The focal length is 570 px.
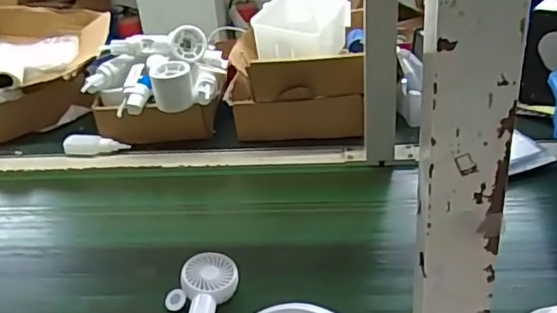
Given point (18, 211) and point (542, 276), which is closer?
point (542, 276)

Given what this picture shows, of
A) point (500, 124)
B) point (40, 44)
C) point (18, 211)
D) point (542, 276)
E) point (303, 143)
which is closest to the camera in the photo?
point (500, 124)

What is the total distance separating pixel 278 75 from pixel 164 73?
16.4 cm

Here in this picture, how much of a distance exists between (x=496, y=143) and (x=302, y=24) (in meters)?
0.64

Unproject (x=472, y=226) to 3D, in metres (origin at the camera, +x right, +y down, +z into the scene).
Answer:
(0.105, 0.038, 0.309)

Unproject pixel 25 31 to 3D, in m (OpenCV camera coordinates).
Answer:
(-0.471, -0.232, 1.057)

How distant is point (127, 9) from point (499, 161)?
2720 mm

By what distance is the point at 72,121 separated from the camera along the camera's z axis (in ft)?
3.25

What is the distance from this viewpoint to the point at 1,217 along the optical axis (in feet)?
2.53

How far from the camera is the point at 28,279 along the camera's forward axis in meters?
0.66

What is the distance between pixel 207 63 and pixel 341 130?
261 millimetres

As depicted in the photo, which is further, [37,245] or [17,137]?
[17,137]

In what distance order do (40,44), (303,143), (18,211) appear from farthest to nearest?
1. (40,44)
2. (303,143)
3. (18,211)

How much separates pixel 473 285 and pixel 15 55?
3.058 feet

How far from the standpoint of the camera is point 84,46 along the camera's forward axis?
1.02 m

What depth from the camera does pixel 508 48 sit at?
0.851ft

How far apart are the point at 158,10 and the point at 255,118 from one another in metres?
1.95

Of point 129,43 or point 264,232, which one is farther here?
point 129,43

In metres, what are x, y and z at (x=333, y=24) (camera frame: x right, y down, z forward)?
(0.082, -0.195, 0.845)

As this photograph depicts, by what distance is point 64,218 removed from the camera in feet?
2.52

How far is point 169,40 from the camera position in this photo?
911mm

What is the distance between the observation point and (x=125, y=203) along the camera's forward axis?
0.85 metres

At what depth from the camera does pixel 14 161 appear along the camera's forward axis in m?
0.89
